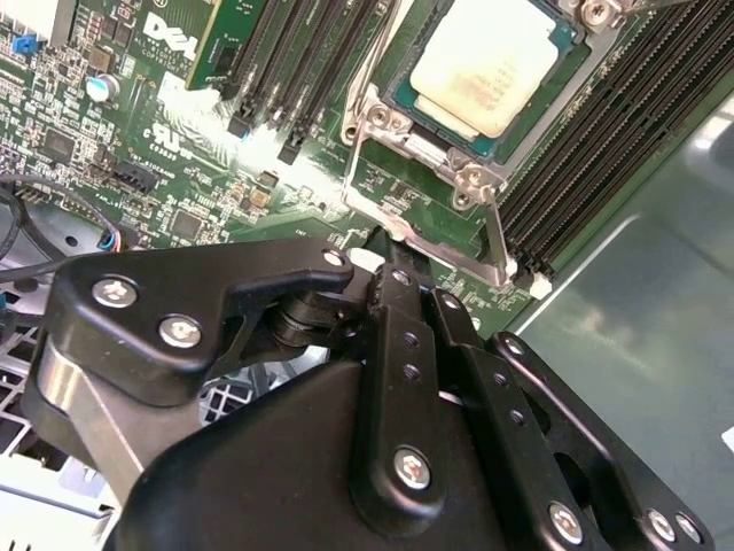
Guess how far the cpu located at x=487, y=69 is from the lens. Reply in plain English.
Answer:
The image puts the cpu located at x=487, y=69 at a depth of 6.5 in.
As seen in the photo, which lies farther from the camera: the point at x=414, y=512 or the point at x=655, y=416? Reply in plain English.
Answer:
Of the point at x=414, y=512 and the point at x=655, y=416, the one sitting further away is the point at x=655, y=416.
Is the gap between the camera and the point at x=219, y=313 smaller than 4 in? Yes or no?
Answer:
yes
I'd like to know the distance between the point at x=52, y=246 and the cpu located at x=487, y=69. Reply in plain English.
Answer:
The point at x=52, y=246 and the cpu located at x=487, y=69 sit about 7.9 in from each other.
What distance separates the point at x=20, y=373 from the point at x=122, y=163? Reply in plain English.
Answer:
Measured in 3D, the distance from the point at x=20, y=373 to the point at x=122, y=163 is 4.2 in.
Could you estimate how far the point at x=52, y=246 is from the camera? Reply in plain English.
Answer:
The distance from the camera to the point at x=52, y=246 is 8.1 in.
The point at x=20, y=373 — depth? Reply in plain English.
Answer:
From the viewpoint of this photo, the point at x=20, y=373 is 7.9 in away.
